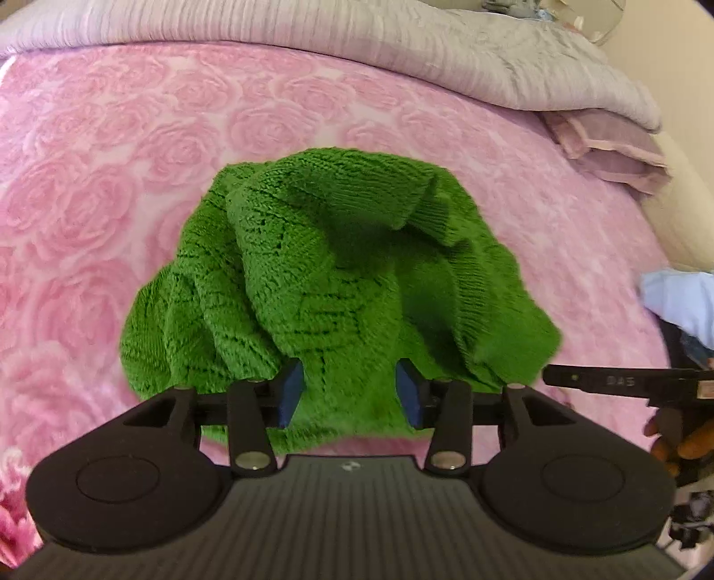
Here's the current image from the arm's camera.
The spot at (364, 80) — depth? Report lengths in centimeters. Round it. 55 cm
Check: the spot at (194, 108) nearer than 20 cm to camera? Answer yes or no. No
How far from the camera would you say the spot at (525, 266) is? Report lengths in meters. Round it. 0.42 m
